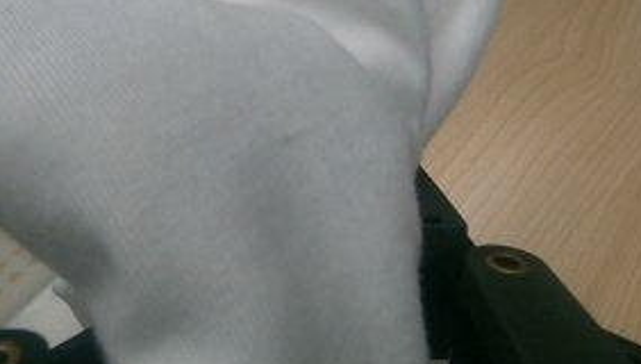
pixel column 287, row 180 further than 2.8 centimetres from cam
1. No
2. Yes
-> 2
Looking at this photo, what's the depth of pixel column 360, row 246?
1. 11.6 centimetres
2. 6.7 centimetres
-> 2
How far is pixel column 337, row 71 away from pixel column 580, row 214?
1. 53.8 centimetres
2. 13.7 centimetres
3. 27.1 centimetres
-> 3
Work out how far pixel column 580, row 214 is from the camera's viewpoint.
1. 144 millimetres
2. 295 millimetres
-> 2
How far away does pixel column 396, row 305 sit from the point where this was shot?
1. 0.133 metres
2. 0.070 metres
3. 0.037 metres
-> 2
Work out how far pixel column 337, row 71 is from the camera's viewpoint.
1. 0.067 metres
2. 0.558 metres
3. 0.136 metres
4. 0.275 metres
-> 1
